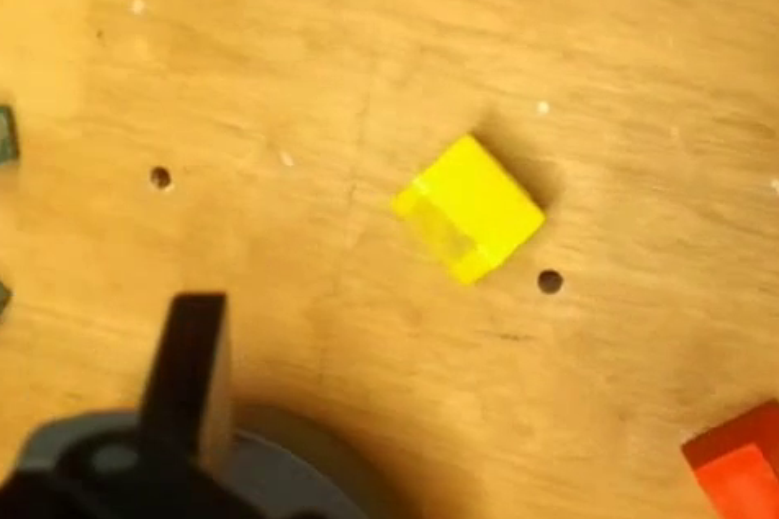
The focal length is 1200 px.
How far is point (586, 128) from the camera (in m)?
0.420
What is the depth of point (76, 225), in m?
0.502
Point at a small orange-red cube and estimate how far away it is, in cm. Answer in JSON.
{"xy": [761, 473], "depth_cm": 39.8}
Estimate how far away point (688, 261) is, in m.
0.421
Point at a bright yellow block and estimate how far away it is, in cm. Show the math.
Location: (470, 212)
Endpoints: (429, 167), (509, 256)
Apparent span = sqrt((509 - 429)^2 + (256 - 167)^2) = 120 px
Physical span ≈ 4.0 cm
Depth = focal length * physical span / apparent span = 1200 * 4.0 / 120 = 40.0 cm
